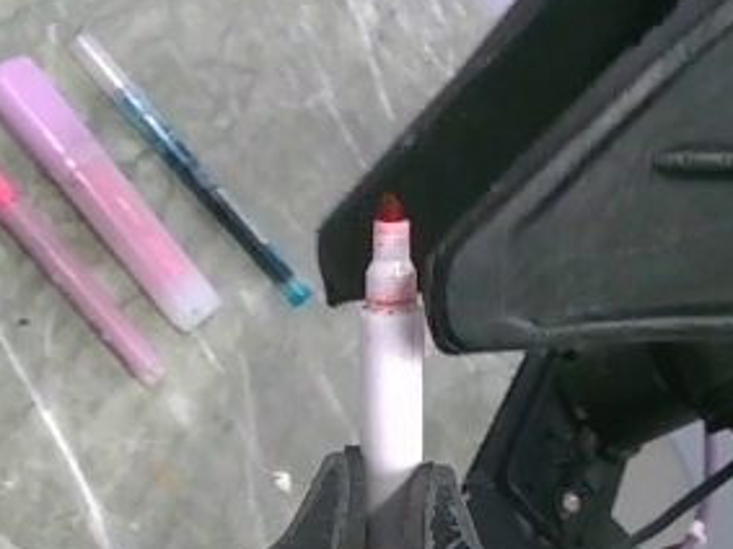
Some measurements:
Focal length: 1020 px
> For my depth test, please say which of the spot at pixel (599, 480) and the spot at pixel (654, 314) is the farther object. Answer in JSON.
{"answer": "spot at pixel (599, 480)"}
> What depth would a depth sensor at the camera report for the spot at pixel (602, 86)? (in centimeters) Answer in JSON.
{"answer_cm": 12.9}
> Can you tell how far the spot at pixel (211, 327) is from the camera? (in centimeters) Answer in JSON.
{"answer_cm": 41.1}
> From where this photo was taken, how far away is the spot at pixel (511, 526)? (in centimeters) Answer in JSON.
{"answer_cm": 46.4}
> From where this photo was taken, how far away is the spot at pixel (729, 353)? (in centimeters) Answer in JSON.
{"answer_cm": 45.9}
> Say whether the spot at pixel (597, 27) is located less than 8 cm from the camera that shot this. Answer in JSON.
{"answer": false}
